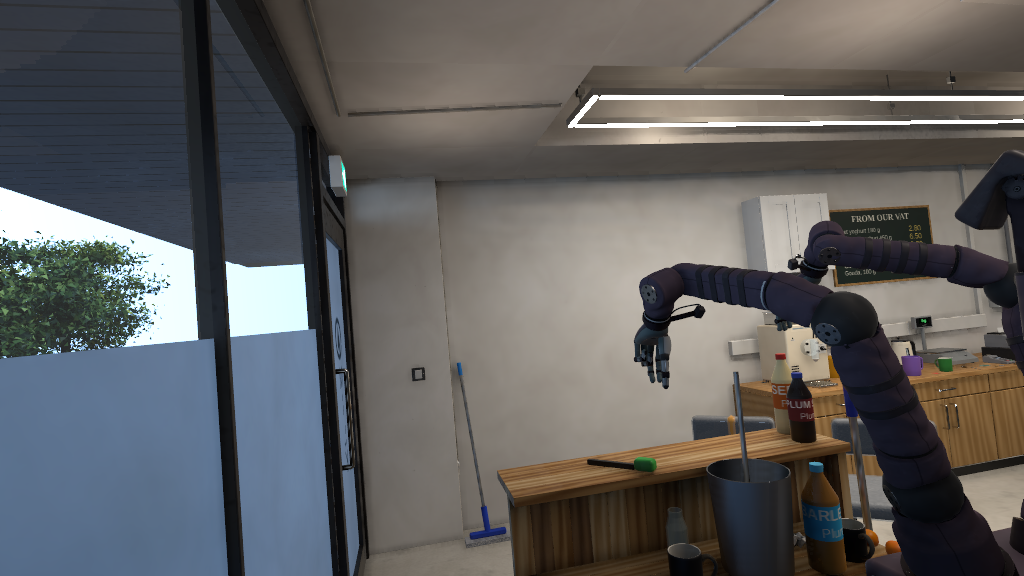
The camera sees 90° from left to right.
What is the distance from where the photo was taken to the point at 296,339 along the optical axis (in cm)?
182.8

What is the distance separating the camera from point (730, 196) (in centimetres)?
409.3

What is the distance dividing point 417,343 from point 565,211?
56.73 inches

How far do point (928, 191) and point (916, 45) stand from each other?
10.044 ft

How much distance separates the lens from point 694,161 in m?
3.692

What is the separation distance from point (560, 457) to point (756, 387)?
153.0 centimetres

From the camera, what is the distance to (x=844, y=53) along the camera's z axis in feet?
7.086

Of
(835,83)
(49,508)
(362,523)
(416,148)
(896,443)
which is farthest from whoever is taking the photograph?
(835,83)

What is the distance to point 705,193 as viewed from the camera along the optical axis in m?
4.049

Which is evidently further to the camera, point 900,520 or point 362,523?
point 362,523

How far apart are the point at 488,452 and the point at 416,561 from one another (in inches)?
31.72

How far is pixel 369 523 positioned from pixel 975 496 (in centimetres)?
393.1

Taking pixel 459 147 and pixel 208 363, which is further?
pixel 459 147

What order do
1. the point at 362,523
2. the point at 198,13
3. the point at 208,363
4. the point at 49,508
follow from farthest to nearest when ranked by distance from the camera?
the point at 362,523, the point at 198,13, the point at 208,363, the point at 49,508

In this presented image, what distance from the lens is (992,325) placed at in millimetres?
4545

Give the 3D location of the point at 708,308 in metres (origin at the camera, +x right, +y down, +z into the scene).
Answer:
(1.526, 0.159, 3.993)

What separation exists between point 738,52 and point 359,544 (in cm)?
325.5

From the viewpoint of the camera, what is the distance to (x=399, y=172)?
333.0cm

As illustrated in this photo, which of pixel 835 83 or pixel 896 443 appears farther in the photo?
pixel 835 83

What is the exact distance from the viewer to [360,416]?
3300 millimetres

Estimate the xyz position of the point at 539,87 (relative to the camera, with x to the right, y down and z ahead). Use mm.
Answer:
(119, -871, 2233)

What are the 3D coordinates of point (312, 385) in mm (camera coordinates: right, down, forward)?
(-800, 391, 2060)

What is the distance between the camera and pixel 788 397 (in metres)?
1.597
